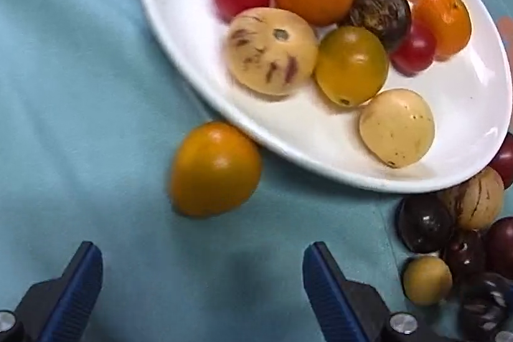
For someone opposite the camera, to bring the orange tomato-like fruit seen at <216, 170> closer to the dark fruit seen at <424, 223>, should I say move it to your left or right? left
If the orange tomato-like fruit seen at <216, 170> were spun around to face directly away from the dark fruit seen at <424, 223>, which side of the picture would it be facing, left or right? left
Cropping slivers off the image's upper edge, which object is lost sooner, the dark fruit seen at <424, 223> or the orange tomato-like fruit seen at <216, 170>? the orange tomato-like fruit
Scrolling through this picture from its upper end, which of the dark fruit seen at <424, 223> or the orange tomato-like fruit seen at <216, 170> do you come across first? the orange tomato-like fruit
